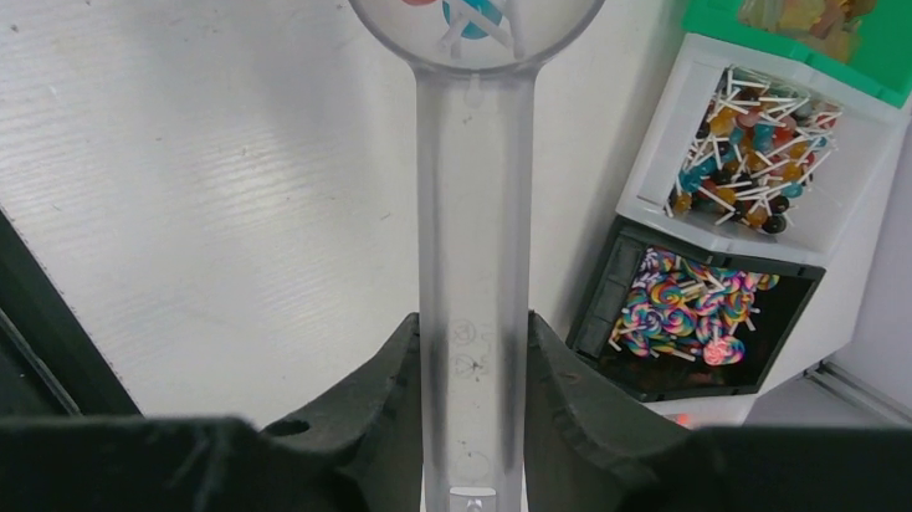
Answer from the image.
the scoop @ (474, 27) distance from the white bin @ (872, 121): 39.9 centimeters.
